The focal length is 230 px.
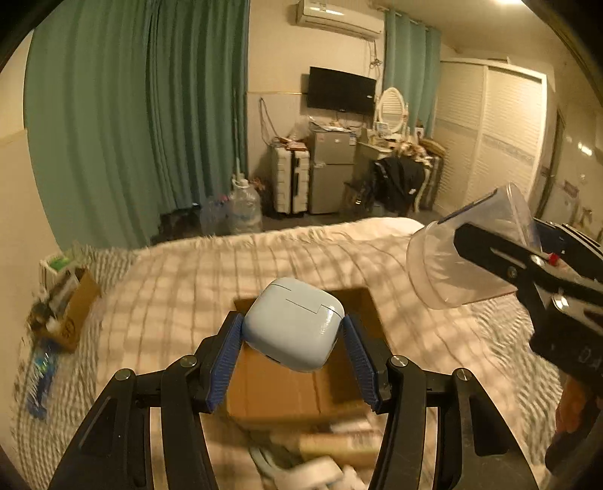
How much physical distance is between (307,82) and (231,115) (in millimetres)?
796

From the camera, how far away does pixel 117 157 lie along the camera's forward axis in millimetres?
1070

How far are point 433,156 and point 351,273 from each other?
96.52 inches

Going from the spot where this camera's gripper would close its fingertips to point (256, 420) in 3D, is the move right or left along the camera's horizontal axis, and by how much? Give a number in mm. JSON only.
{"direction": "left", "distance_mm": 41}

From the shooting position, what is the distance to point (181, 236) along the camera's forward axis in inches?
71.66

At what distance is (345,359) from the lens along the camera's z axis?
0.38m

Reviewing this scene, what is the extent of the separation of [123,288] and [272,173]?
190.5 cm

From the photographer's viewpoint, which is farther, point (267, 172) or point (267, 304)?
point (267, 172)

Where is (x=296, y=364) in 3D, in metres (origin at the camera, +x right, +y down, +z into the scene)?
(0.002, 0.049, 0.100)

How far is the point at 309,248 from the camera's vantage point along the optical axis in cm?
60.5

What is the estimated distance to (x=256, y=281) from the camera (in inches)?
19.55

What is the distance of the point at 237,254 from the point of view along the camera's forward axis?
22.28 inches

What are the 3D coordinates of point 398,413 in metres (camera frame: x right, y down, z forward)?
(0.031, 0.046, 0.051)

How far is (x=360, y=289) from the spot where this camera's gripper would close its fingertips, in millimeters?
261

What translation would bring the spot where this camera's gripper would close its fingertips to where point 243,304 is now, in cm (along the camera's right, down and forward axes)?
(-7.6, 3.8, 22.0)

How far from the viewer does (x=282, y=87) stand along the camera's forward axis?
1.75 m

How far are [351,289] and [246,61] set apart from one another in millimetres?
2210

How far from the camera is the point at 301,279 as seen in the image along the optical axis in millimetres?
505

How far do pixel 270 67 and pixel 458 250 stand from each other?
233.2 centimetres

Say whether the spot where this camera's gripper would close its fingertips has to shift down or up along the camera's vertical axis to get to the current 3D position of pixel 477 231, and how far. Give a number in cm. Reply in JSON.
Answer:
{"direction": "up", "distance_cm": 4.8}

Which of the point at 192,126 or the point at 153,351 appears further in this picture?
the point at 192,126

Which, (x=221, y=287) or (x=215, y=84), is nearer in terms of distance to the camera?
(x=221, y=287)

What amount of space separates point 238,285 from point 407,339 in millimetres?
354

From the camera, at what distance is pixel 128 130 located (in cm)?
118.1

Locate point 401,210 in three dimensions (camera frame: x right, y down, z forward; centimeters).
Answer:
(72.6, -31.9, 140.4)

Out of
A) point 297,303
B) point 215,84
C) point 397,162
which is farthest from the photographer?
point 215,84

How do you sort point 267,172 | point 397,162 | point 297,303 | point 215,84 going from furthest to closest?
point 267,172 → point 215,84 → point 397,162 → point 297,303
